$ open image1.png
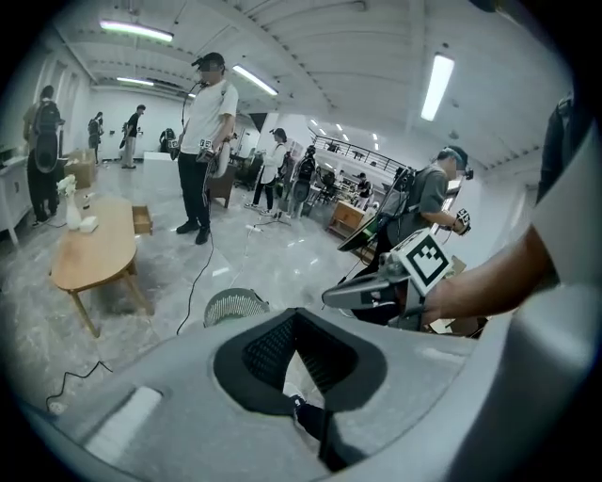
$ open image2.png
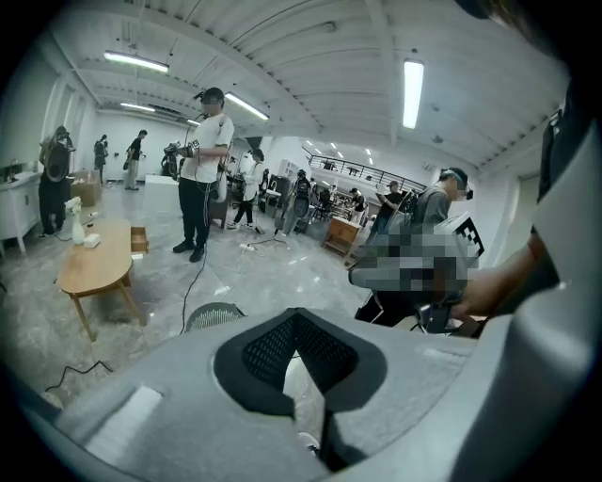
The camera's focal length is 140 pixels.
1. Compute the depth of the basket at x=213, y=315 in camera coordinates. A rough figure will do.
77 cm
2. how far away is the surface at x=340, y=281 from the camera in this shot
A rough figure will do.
207 cm
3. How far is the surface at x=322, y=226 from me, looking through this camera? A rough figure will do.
367 cm
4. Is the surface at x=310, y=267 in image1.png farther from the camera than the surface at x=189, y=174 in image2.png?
yes
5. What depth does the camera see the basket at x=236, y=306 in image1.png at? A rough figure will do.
82 cm
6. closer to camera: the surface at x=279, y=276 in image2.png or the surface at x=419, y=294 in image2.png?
the surface at x=419, y=294 in image2.png
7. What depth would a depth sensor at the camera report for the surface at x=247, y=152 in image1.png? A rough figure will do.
480 cm
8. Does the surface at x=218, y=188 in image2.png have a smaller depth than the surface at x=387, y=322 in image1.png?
no
